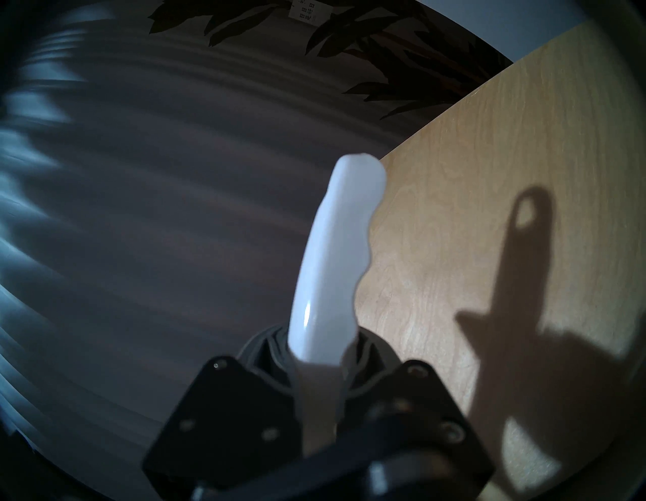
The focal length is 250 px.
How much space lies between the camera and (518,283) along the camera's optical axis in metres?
0.106

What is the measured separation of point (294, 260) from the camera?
0.961m

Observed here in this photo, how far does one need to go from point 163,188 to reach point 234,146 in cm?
31.0

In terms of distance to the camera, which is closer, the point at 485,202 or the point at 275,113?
the point at 485,202

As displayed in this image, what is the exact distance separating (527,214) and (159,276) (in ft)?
3.509

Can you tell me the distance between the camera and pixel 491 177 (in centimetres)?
14.3

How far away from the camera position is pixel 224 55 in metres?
0.849

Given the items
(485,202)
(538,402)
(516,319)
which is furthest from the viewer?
(485,202)

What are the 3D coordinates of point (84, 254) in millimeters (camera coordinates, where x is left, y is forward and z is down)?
(945, 842, 23)

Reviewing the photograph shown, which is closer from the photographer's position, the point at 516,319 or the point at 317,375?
the point at 317,375

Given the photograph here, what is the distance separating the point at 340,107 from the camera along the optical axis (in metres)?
0.925

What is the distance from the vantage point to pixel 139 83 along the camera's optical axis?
80.9 cm

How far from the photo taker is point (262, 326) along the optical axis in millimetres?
967

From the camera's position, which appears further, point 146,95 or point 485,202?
point 146,95

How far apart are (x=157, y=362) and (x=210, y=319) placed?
0.959 feet

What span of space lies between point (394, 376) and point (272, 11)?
3.342 ft

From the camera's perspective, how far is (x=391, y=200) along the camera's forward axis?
0.287m

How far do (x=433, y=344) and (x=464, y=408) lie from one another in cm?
4.4

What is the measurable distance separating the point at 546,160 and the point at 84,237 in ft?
4.224

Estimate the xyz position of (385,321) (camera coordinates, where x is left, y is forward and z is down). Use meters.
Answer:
(-0.059, 0.214, 0.064)

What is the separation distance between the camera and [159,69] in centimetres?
81.5

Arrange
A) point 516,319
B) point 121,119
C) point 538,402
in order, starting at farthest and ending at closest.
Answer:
point 121,119
point 516,319
point 538,402

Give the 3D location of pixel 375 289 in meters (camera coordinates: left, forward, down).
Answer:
(-0.059, 0.253, 0.042)
